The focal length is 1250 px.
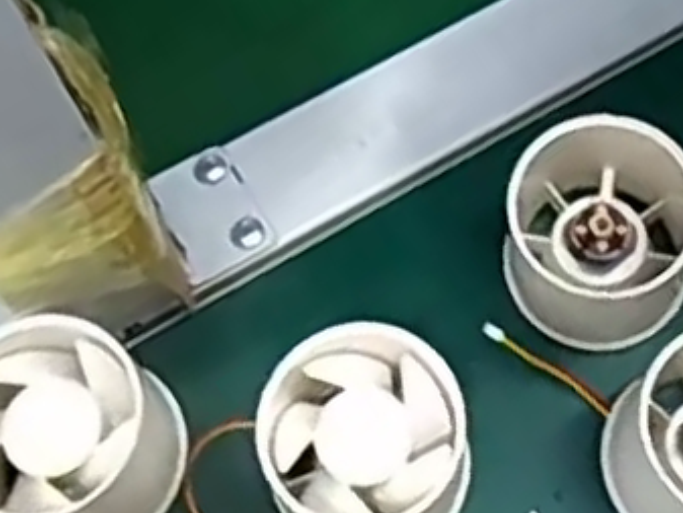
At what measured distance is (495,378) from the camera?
0.36 meters

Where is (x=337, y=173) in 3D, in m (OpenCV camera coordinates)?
(-0.001, -0.026, 0.389)

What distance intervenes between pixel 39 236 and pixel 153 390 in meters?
0.08

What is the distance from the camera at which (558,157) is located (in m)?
0.37

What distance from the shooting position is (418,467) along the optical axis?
1.067 ft

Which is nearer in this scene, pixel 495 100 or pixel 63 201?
pixel 63 201

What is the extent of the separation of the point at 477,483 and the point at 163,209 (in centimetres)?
12.7

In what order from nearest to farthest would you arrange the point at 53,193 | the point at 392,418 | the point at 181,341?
1. the point at 53,193
2. the point at 392,418
3. the point at 181,341

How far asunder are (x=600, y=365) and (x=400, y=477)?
7.5 cm

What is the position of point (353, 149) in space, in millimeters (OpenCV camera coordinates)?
(4, -34, 392)

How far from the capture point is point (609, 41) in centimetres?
37.3

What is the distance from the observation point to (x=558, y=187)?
0.37 metres

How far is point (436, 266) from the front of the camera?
376 millimetres

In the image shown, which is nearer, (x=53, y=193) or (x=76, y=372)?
(x=53, y=193)

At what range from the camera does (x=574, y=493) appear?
1.154 feet

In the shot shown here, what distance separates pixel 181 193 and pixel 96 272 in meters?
0.07

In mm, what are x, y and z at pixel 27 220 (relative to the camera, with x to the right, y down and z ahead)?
(-72, -9, 294)

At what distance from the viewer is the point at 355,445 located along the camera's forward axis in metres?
0.33

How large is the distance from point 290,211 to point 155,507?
0.312ft

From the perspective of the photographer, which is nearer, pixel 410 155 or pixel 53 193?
pixel 53 193

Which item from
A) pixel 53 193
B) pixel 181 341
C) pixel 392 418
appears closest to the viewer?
pixel 53 193

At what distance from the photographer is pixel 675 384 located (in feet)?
1.19

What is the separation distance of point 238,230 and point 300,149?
0.108 feet
